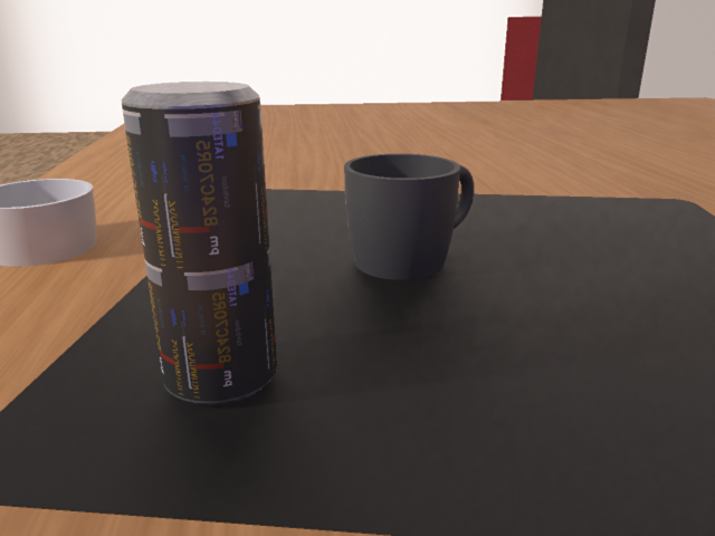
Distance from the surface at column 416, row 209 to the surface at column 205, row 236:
168 millimetres
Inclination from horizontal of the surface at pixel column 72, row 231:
84 deg
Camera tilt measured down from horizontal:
23 deg
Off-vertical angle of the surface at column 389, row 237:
6 deg
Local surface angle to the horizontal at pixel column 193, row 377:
90 deg
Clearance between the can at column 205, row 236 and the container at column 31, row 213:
179 millimetres
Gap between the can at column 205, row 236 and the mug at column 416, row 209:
110 millimetres
